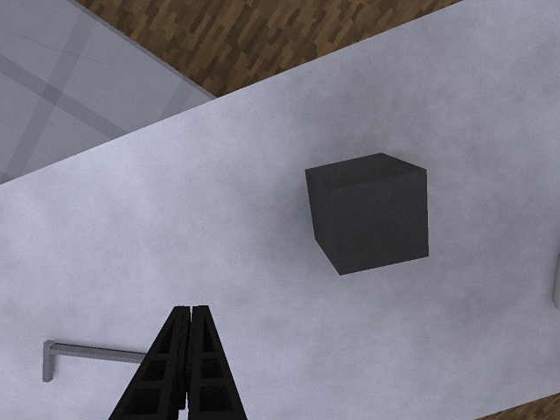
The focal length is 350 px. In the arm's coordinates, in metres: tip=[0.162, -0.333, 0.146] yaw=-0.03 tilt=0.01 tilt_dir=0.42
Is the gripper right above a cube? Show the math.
Cube: at (369, 212)
Where the gripper would land: (200, 235)
Gap right in the image ≈ 0.081 m
Gap up in the image ≈ 0.029 m
Image right, in the arm's axes = (cos(yaw), sin(yaw)) = (cos(-0.03), sin(-0.03)) = (1.000, -0.030)
Image up, in the arm's axes = (-sin(yaw), cos(yaw)) = (0.030, 1.000)
Move = gap right × image right + gap up × image up = 0.081 × (1.000, -0.030) + 0.029 × (0.030, 1.000) = (0.082, 0.027) m
New position = tip + move = (0.162, -0.333) + (0.082, 0.027) = (0.244, -0.306) m
Length of the move = √(0.082² + 0.027²) = 0.086 m
Lined up (within 0.02 m)? 0.086 ≥ 0.02, so no
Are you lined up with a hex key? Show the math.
Hex key: at (83, 353)
Where the gripper would land: (200, 235)
Gap right in the image ≈ -0.076 m
Gap up in the image ≈ -0.078 m
Image right, in the arm's axes = (cos(yaw), sin(yaw)) = (cos(-0.03), sin(-0.03)) = (1.000, -0.030)
Image up, in the arm's axes = (-sin(yaw), cos(yaw)) = (0.030, 1.000)
Move = gap right × image right + gap up × image up = -0.076 × (1.000, -0.030) + (-0.078) × (0.030, 1.000) = (-0.078, -0.076) m
New position = tip + move = (0.162, -0.333) + (-0.078, -0.076) = (0.084, -0.409) m
Length of the move = √((-0.078)² + (-0.076)²) = 0.109 m
Lined up (within 0.02 m)? 0.109 ≥ 0.02, so no
